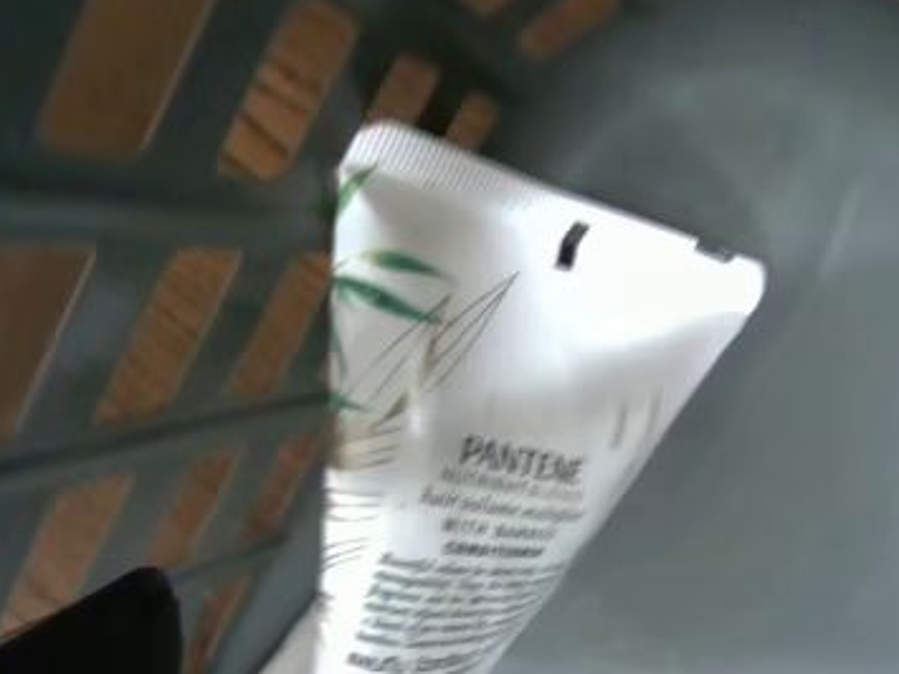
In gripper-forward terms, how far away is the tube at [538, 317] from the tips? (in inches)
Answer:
About 1.7 in along the axis.
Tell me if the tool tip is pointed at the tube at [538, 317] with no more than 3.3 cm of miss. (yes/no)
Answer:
Yes
